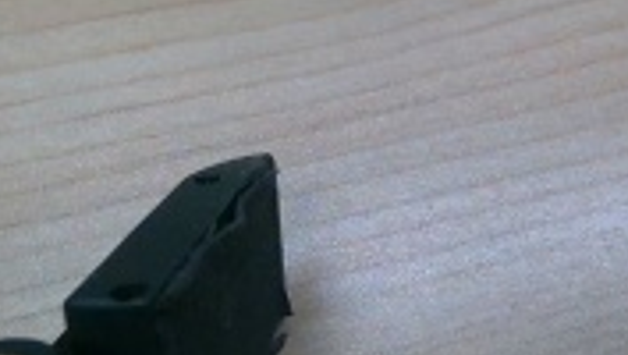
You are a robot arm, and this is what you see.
[request] What's the depth to point column 150, row 108?
[reply] It's roughly 13.0cm from the lens.
[request] How much distance lies between point column 282, row 324 and point column 353, row 104, point to point?
[reply] Close to 3.7cm.
[request] Range to point column 626, row 225?
[reply] It's roughly 10.6cm from the lens.
